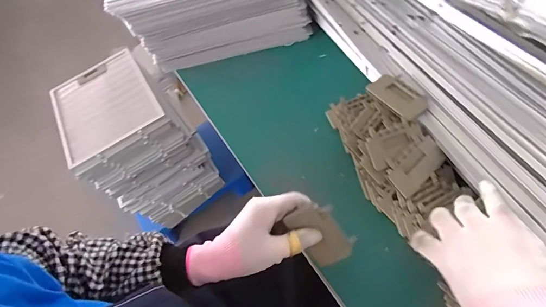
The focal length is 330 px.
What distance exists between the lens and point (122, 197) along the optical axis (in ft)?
3.306

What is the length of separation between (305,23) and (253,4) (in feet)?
0.360

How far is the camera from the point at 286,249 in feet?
1.182

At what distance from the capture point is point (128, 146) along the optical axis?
2.715 feet

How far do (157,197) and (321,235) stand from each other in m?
0.778

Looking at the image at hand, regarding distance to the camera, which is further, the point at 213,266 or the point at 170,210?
the point at 170,210

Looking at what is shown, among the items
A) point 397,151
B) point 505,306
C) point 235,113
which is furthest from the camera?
point 235,113

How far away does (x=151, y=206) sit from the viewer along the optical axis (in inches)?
41.17

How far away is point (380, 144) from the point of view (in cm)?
44.0

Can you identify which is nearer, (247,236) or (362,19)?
(247,236)

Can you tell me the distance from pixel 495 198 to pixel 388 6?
1.327 ft

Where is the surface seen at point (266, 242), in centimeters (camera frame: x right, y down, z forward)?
(-0.7, 9.6, 36.0)

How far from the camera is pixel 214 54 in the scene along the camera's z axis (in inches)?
28.67

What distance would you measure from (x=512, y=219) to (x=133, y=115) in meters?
0.848

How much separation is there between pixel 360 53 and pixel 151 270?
1.520ft

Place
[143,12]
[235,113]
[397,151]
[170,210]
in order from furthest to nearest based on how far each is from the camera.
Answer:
[170,210], [235,113], [143,12], [397,151]

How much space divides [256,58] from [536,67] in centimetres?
49.4

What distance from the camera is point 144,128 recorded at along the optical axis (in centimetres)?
82.2

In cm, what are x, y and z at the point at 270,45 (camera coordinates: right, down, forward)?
(-0.6, -23.1, 71.9)

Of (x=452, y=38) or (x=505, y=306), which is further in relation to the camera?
(x=452, y=38)

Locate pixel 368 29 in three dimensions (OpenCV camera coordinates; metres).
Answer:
(0.165, -0.214, 0.575)

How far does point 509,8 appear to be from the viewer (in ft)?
0.836

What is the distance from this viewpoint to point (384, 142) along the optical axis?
17.28 inches
